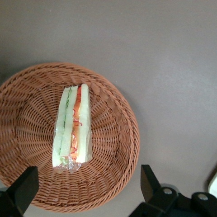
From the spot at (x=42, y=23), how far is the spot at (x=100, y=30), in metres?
0.113 metres
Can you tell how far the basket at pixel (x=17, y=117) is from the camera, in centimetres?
36.1 centimetres
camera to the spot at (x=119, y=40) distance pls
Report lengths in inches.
13.2 inches
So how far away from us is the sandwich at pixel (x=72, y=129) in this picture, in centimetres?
27.1 centimetres
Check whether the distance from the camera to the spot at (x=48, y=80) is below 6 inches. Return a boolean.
false
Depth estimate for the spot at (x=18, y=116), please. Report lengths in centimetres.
36.0 centimetres
